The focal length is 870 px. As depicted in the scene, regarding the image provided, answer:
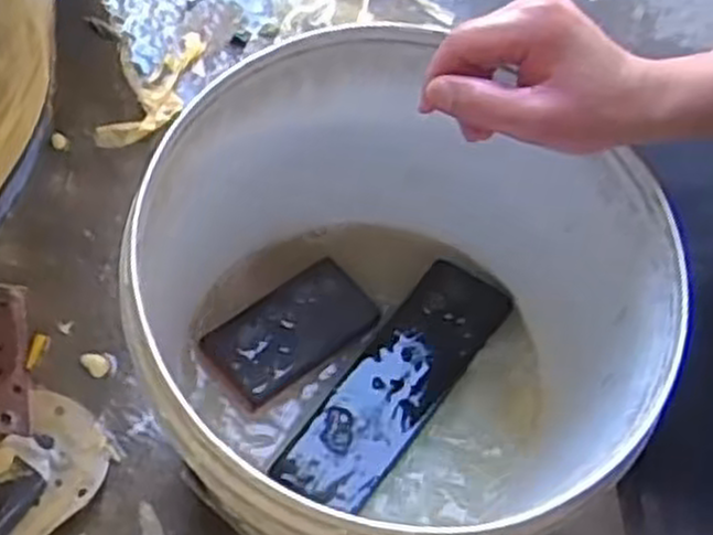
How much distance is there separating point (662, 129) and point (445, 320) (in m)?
0.26

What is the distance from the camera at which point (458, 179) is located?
687 millimetres

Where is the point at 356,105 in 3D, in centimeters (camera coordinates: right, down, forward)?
(-0.1, -11.2, 61.1)

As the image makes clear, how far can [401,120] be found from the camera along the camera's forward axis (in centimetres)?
62.9

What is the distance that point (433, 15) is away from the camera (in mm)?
1111

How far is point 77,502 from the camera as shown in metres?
0.74

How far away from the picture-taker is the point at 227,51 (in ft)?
3.34

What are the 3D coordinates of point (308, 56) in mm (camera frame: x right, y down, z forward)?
(-31, -132, 551)

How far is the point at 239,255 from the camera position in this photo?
736 millimetres

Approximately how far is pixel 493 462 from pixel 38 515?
0.39 m

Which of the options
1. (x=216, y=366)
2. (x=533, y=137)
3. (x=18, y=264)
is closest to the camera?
(x=533, y=137)

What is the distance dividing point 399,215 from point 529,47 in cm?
27.0

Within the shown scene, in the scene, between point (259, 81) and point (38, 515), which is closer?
point (259, 81)

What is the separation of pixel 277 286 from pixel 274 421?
0.11 metres

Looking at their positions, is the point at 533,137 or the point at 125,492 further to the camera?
the point at 125,492

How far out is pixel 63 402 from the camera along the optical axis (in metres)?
0.78

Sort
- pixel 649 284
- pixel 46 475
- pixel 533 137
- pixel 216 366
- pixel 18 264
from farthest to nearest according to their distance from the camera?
pixel 18 264 → pixel 46 475 → pixel 216 366 → pixel 649 284 → pixel 533 137

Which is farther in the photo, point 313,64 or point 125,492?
point 125,492

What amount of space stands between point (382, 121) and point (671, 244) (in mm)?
215

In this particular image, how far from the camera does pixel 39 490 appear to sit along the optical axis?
29.30 inches

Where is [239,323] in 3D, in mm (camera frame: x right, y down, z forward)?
(-93, 45, 686)

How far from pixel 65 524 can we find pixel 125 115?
0.44 meters

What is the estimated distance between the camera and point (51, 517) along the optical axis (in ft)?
2.40
